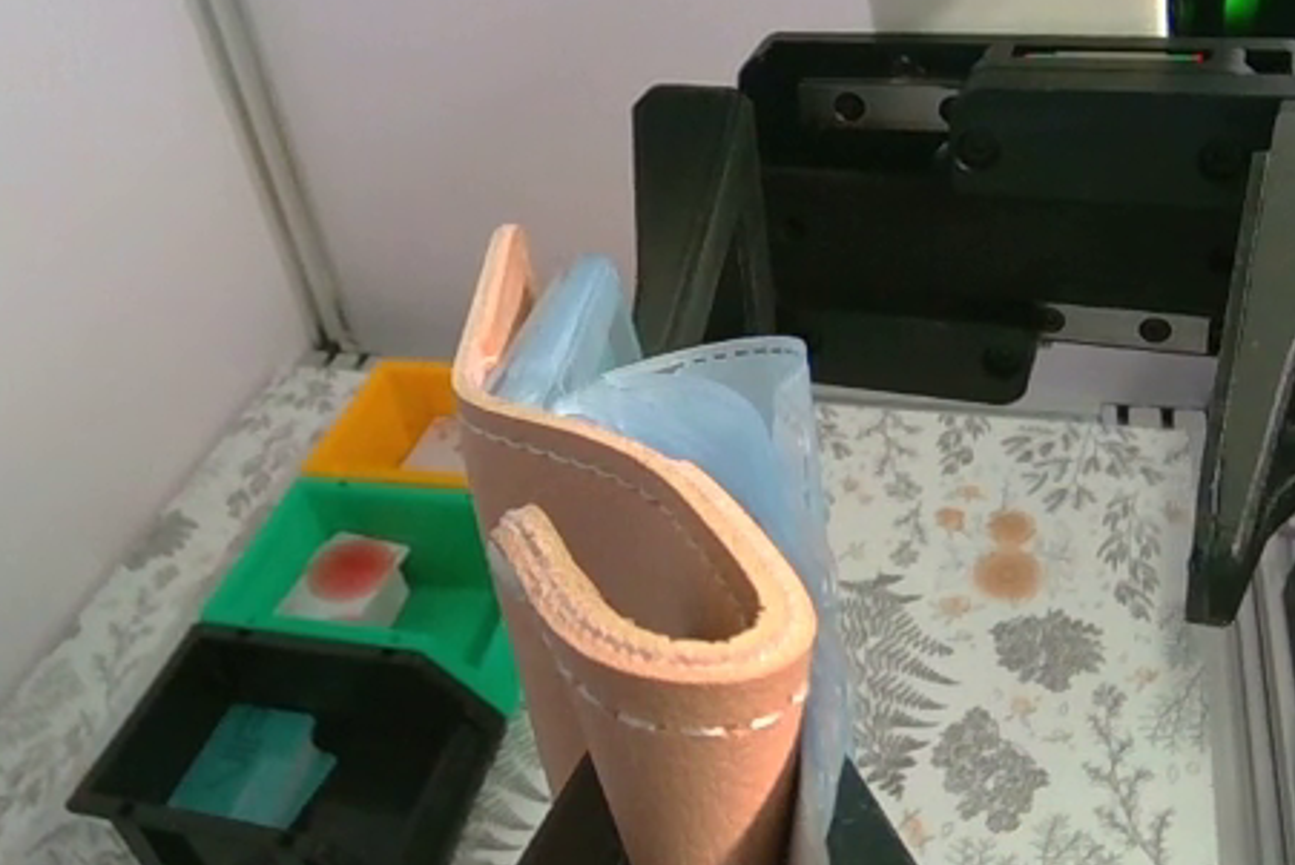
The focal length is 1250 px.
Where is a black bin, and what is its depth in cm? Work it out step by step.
Pixel: (409, 728)
Edges: (114, 739), (466, 810)
Size in the image = √((466 - 114)² + (810 - 739)²) = 359 px
Actual size ≈ 18.5 cm
Distance from the camera = focal length · actual size / size in the image = 1250 · 18.5 / 359 = 64.4 cm
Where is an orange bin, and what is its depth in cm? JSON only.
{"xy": [400, 403], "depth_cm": 86.3}
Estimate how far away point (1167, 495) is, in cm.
79.2
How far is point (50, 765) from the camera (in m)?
0.722
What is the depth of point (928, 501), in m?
0.810
